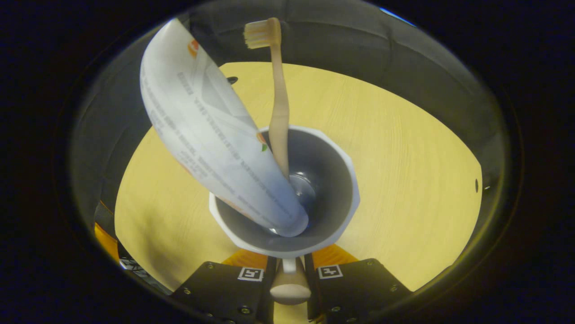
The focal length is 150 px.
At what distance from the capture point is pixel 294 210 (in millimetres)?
81

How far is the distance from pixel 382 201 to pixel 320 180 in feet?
0.376

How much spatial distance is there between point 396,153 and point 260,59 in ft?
1.737

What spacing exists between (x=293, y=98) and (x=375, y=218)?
0.827 feet

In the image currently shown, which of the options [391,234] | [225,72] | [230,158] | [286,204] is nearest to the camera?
[230,158]

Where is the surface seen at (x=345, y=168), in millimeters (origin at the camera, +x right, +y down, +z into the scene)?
(30, 2, 72)

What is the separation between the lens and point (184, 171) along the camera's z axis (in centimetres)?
18.0

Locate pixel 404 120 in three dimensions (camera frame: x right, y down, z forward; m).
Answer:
(0.239, -0.105, 0.212)

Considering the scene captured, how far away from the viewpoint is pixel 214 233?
14.6 cm

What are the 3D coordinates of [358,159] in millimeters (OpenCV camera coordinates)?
(96, -9, 180)

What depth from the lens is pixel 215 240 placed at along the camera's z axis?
5.59 inches

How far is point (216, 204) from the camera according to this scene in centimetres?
6.7

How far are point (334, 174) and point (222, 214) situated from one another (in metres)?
0.070

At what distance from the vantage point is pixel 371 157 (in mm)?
181

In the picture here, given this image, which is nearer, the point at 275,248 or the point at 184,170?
the point at 275,248

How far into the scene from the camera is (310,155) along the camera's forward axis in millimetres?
99

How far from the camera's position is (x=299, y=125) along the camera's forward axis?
207 mm

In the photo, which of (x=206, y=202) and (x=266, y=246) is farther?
(x=206, y=202)

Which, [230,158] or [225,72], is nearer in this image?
[230,158]

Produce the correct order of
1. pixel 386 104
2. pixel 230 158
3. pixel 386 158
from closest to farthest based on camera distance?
pixel 230 158 → pixel 386 158 → pixel 386 104

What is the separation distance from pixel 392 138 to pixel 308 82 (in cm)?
21.0

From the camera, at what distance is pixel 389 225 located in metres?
0.140

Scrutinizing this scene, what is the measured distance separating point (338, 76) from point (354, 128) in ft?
0.641
